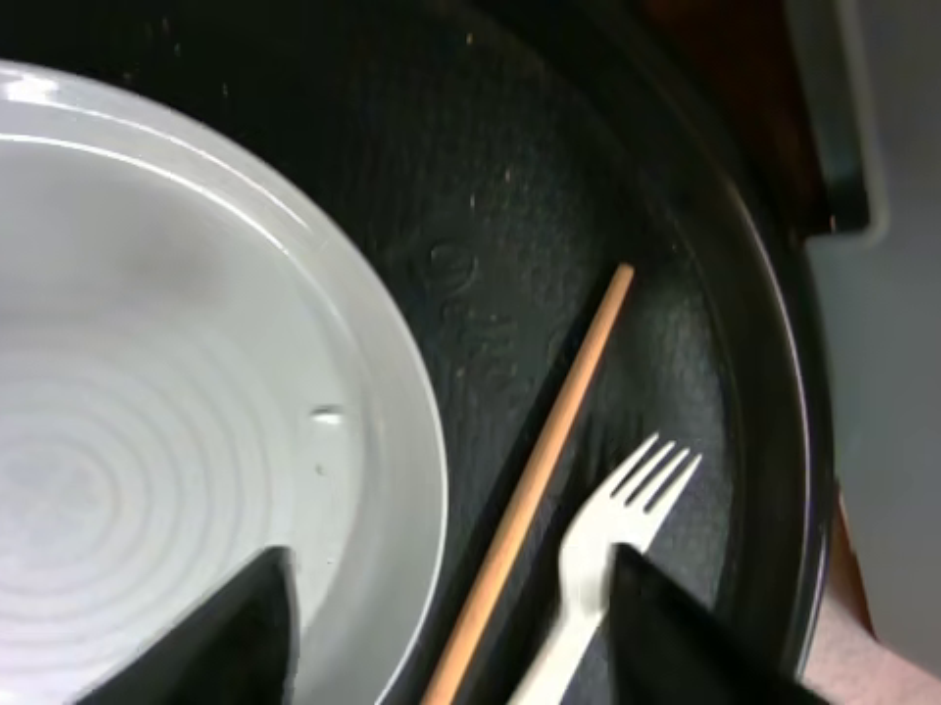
1. Is the wooden chopstick located at <542, 461> right of the gripper or left of it? Answer in JSON.
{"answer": "right"}
2. Is the pale grey plate located at <59, 431> right of the gripper or left of it? Answer in JSON.
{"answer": "left"}
3. Along the approach vector, what's the offset from the TCP to the wooden chopstick located at <542, 461>? Report lengths in cm. Answer in JSON.
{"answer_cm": 7.3}
4. how much further forward from the gripper tips to the pale grey plate located at <59, 431>
Report lengths in cm. Answer in JSON.
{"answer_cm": 5.1}
